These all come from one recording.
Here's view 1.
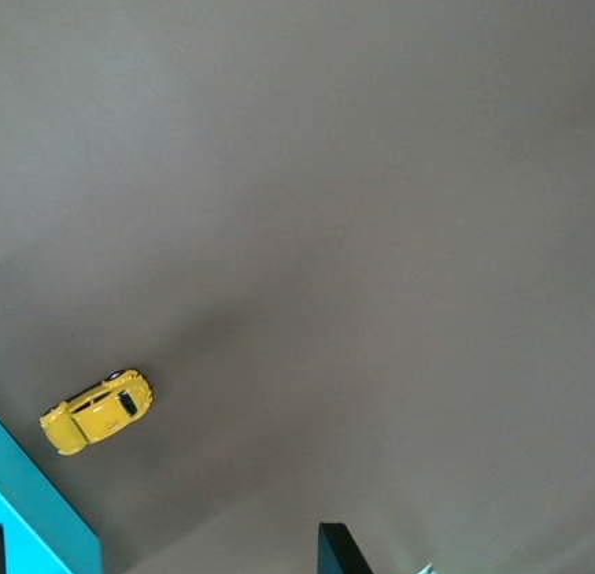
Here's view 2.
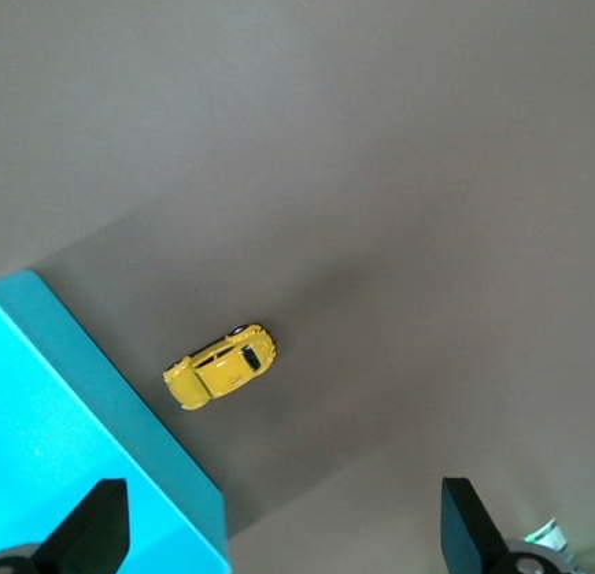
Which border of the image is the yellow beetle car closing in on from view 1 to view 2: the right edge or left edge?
right edge
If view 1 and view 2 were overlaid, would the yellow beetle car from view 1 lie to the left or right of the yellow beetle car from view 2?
left
